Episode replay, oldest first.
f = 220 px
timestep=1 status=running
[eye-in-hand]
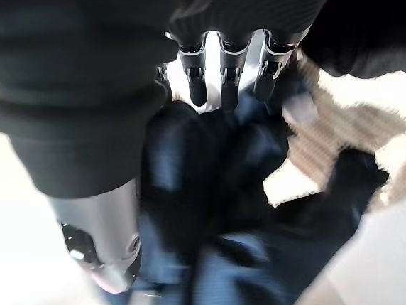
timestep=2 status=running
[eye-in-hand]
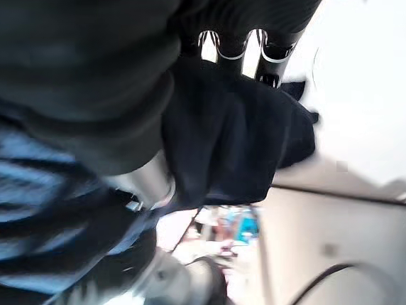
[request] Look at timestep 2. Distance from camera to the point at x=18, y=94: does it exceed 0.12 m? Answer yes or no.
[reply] no
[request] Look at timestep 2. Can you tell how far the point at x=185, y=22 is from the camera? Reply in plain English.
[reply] The depth of the point at x=185, y=22 is 0.091 m.
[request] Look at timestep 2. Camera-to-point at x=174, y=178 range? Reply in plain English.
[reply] The distance from the camera to the point at x=174, y=178 is 0.115 m.
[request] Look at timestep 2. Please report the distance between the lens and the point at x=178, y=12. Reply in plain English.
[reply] Seen from the camera, the point at x=178, y=12 lies at a depth of 0.064 m.
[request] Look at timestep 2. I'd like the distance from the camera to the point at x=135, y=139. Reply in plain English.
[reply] The camera is separated from the point at x=135, y=139 by 0.073 m.
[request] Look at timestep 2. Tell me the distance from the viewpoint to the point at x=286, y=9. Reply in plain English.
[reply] The distance from the camera to the point at x=286, y=9 is 0.086 m.
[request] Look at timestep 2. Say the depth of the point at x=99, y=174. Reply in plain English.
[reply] From the lens, the point at x=99, y=174 is about 0.080 m away.
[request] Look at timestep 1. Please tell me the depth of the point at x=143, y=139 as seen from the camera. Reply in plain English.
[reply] From where the picture was taken, the point at x=143, y=139 is about 0.071 m away.
